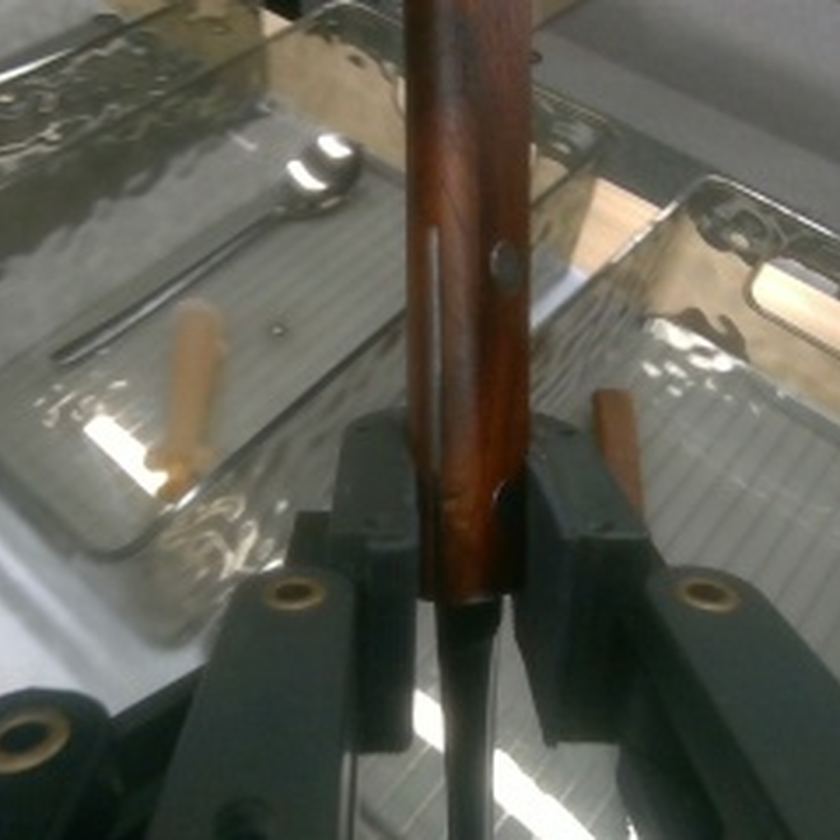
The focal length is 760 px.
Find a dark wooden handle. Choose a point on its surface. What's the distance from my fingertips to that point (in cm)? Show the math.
Where the fingertips would meet: at (450, 478), depth ≈ 11.2 cm
Dark wooden handle: at (467, 264), depth ≈ 8.5 cm
Ahead = object depth - fingertip depth = 8.5 - 11.2 = -2.7 cm
Right of the fingertips ≈ 0.0 cm
Down from the fingertips ≈ -2.6 cm
Distance = √(ahead² + right² + down²) = √((-2.7)² + 0.0² + (-2.6)²) = 3.7 cm
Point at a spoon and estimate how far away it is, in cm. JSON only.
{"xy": [320, 173], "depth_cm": 36.9}
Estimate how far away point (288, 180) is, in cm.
37.0
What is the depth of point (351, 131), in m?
0.409
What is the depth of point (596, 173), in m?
0.317
